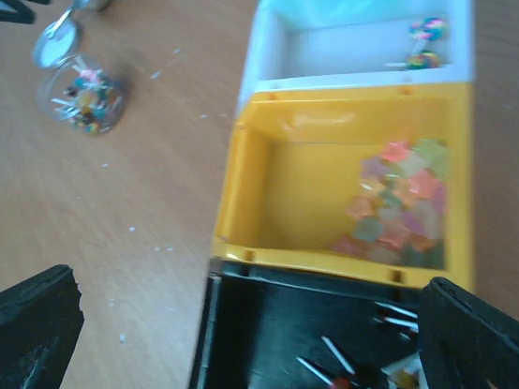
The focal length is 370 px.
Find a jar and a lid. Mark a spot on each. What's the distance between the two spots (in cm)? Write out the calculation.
Jar: at (80, 96), depth ≈ 42.3 cm
Lid: at (48, 51), depth ≈ 56.0 cm
Offset across the image ≈ 14.8 cm
Depth offset = 56.0 − 42.3 = 13.7 cm
Distance = √(offset across the image² + depth offset²) = √(14.8² + 13.7²) = 20.2 cm
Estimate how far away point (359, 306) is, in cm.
26.4
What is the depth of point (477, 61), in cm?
28.9
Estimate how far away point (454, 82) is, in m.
0.213
